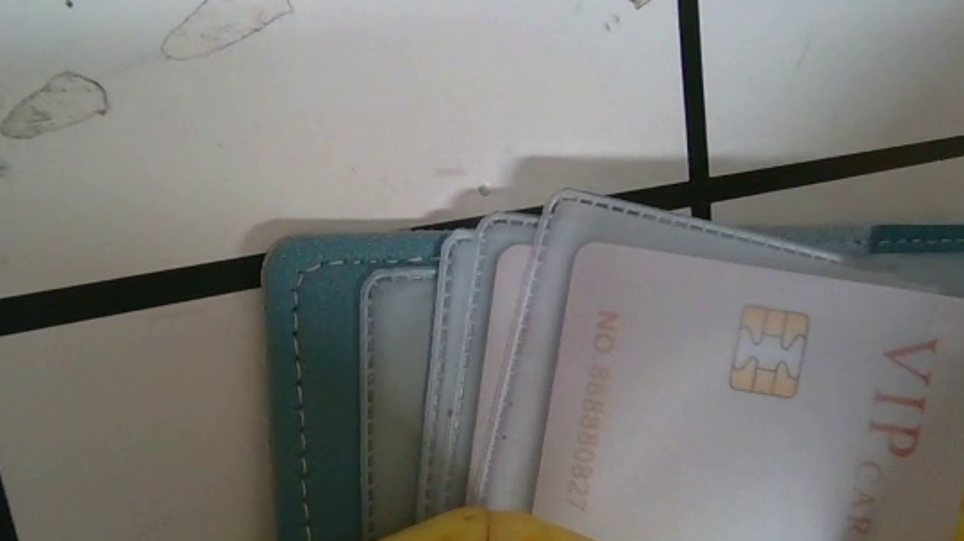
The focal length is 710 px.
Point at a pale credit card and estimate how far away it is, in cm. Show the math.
Location: (759, 432)
Edge pixels: (547, 430), (959, 500)
Apparent size = √((959 - 547)² + (500 - 430)²) = 418 px
True size ≈ 5.3 cm
Depth = focal length · true size / apparent size = 710 · 5.3 / 418 = 9.0 cm
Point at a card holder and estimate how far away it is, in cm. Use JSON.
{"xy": [398, 295], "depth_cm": 8.8}
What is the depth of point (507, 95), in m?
0.094
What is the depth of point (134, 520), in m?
0.082
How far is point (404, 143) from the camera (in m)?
0.090
